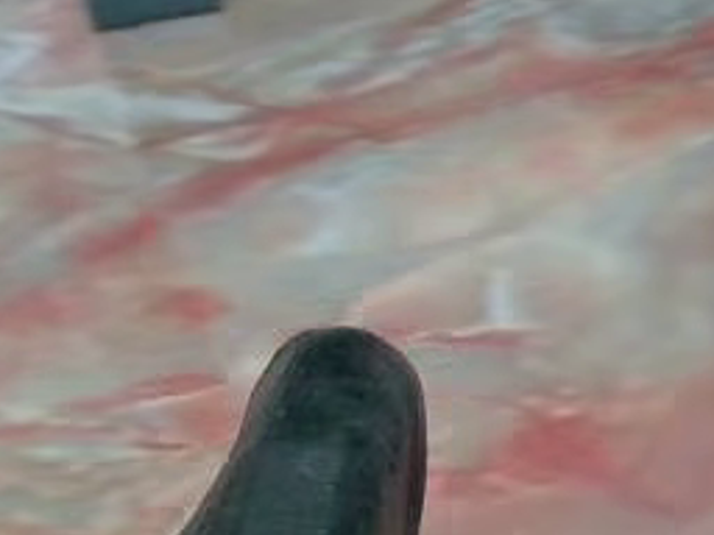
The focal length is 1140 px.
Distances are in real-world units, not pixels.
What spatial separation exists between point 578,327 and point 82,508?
0.433ft

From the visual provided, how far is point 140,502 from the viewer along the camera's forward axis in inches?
10.57

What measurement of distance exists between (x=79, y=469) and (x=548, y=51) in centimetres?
27.7

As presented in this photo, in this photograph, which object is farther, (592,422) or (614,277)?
(614,277)

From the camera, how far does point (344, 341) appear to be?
0.099 m

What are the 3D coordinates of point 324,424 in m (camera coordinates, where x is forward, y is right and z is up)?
(0.080, -0.002, -0.011)

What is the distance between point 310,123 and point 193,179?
5.4 centimetres

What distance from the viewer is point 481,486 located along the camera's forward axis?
0.253 metres

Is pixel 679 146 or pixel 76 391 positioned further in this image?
pixel 679 146

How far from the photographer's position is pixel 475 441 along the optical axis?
266mm

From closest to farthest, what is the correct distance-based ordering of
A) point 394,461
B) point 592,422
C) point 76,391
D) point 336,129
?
point 394,461
point 592,422
point 76,391
point 336,129

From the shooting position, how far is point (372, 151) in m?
0.415

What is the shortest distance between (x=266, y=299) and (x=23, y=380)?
0.070 metres

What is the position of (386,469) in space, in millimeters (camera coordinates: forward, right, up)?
(79, 2, -14)

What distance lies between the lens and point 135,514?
0.266 m

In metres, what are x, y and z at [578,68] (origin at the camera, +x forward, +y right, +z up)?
(0.453, 0.090, 0.080)

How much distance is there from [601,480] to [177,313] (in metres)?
0.144

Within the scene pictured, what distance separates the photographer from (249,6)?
592 mm

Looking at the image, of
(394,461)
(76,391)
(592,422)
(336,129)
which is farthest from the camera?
(336,129)

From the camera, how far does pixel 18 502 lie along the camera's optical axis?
277mm

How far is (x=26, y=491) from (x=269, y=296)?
9.1 cm

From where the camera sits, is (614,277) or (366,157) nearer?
(614,277)

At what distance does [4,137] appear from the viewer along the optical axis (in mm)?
486
